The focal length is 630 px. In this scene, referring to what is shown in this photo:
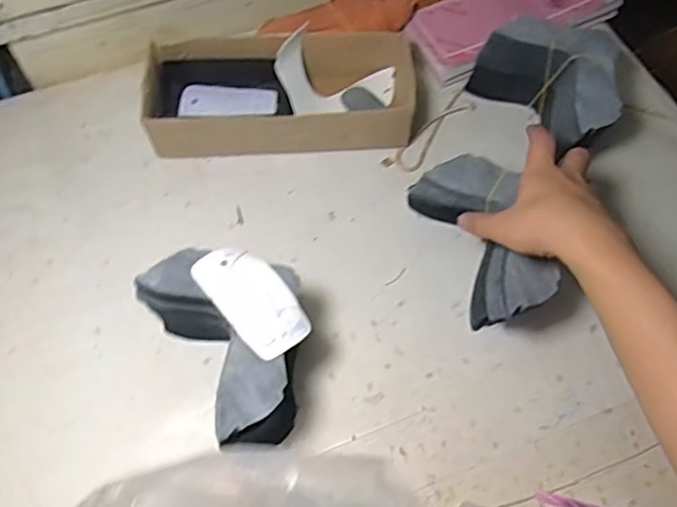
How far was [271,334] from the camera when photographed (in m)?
0.492

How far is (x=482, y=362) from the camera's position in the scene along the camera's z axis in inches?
23.09

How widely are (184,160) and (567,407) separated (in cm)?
45.4

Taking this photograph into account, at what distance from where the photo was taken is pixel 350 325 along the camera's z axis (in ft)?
1.972

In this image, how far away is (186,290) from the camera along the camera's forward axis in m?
0.507

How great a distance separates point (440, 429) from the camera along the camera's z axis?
0.557m

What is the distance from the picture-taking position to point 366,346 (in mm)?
588

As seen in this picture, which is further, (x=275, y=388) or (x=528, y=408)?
(x=528, y=408)

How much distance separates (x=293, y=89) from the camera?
677 mm

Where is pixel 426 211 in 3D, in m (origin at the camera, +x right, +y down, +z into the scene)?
(0.090, -0.043, 0.645)

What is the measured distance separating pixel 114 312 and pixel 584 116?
1.602 feet

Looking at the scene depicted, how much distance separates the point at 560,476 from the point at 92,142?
0.577 meters

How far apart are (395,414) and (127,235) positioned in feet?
1.051

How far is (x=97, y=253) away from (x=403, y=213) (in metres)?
0.313

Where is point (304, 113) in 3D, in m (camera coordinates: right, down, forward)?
(-0.036, -0.149, 0.670)

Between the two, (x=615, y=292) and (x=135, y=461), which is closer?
(x=615, y=292)

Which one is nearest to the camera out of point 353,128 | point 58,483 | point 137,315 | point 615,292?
point 615,292

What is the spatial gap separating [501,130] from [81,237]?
460 mm

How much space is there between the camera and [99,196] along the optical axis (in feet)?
2.158

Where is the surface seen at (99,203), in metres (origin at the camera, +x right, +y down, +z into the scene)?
(-0.248, -0.052, 0.654)

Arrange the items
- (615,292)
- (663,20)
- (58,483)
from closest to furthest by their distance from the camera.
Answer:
(615,292)
(58,483)
(663,20)

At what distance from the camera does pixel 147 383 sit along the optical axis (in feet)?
1.883

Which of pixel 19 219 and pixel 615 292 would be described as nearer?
pixel 615 292
